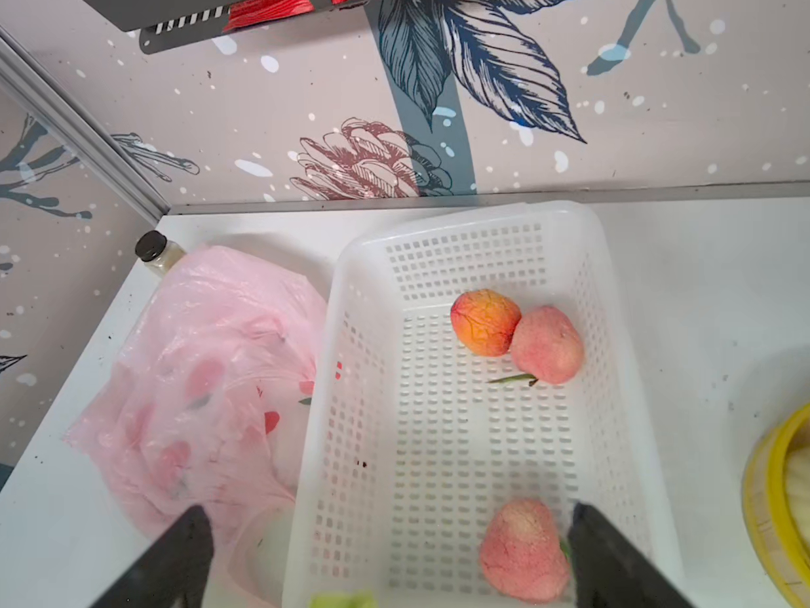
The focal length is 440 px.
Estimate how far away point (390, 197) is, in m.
0.691
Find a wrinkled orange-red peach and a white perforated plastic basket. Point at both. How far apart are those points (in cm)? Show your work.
Wrinkled orange-red peach: at (525, 567), depth ≈ 31.7 cm
White perforated plastic basket: at (430, 445), depth ≈ 44.6 cm
Difference across the image ≈ 6.6 cm
Depth difference = 44.6 − 31.7 = 12.9 cm
Distance = √(difference across the image² + depth difference²) = √(6.6² + 12.9²) = 14.5 cm
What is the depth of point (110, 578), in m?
0.490
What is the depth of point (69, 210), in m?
0.746
